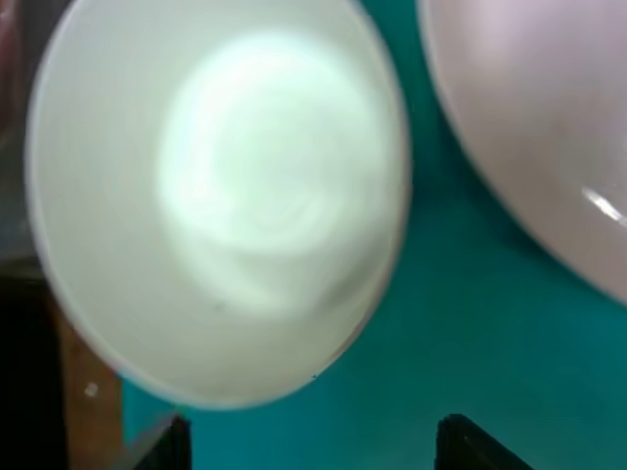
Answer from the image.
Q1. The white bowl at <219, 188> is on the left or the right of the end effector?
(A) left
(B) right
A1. A

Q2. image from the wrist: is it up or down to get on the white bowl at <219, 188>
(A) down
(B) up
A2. B

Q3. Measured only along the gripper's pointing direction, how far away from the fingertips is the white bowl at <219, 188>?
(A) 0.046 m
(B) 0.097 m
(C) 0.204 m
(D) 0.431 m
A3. B

